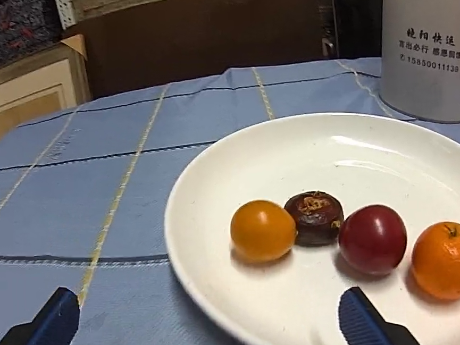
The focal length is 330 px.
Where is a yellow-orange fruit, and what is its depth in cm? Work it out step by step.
Position in the image: (262, 230)
Endpoints: (230, 233), (296, 233)
Size in pixels = 296 - 230 = 66 px
Physical size ≈ 3.9 cm
Distance = focal length · physical size / size in pixels = 330 · 3.9 / 66 = 19.5 cm
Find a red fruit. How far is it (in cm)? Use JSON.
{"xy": [372, 240], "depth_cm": 15.8}
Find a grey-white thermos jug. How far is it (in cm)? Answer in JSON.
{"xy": [427, 11], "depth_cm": 26.3}
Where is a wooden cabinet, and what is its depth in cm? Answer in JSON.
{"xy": [21, 107], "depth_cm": 104.2}
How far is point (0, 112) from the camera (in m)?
1.045
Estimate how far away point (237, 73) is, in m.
0.538
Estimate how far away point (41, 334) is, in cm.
8.0
